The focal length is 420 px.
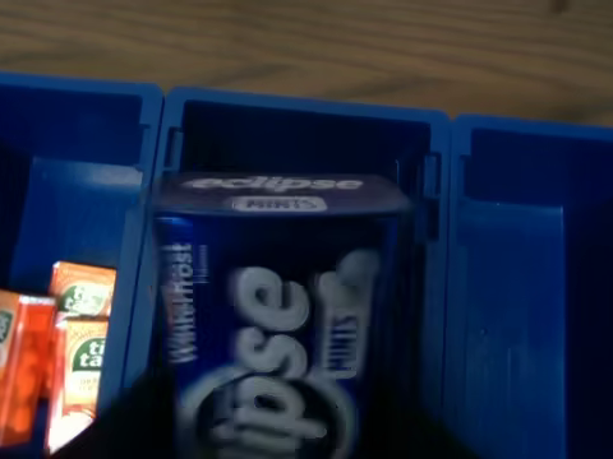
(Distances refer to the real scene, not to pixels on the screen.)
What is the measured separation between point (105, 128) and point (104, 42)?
9.4 cm

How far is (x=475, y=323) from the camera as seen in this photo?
21.2 cm

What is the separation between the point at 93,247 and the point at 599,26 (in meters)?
0.30

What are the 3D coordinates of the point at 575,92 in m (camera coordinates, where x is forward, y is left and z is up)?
(0.246, -0.149, 0.077)

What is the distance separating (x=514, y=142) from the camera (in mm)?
161

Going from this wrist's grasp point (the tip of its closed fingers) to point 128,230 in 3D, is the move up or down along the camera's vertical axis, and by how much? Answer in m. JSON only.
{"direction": "up", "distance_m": 0.031}

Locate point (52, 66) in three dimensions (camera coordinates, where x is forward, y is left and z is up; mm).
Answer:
(223, 142, 92)

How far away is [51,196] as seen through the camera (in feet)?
0.66

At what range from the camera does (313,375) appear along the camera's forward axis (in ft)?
0.24

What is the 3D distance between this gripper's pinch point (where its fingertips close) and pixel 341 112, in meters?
0.09

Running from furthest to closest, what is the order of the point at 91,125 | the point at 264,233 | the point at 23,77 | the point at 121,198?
the point at 121,198 > the point at 91,125 > the point at 23,77 > the point at 264,233

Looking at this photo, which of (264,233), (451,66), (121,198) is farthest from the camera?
(451,66)

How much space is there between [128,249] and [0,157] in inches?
3.91

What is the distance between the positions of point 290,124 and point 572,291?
0.17m

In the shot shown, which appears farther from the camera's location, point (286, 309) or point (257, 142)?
point (257, 142)

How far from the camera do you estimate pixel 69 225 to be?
199 millimetres

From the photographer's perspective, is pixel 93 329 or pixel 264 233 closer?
pixel 264 233

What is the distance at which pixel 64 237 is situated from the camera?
0.649ft

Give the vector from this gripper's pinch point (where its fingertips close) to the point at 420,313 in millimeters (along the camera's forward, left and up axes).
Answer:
(40, -45, 4)

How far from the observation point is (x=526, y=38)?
24.9cm

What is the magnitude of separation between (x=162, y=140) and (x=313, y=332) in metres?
0.10

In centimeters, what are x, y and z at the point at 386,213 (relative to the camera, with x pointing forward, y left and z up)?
(7.0, -1.3, 0.3)

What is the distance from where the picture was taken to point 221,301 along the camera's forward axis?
0.07 meters

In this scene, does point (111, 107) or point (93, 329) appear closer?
point (111, 107)

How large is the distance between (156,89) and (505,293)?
18.8cm

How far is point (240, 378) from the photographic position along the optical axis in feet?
0.23

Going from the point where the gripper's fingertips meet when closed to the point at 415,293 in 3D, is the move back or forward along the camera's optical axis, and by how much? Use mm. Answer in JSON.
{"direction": "forward", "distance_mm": 44}
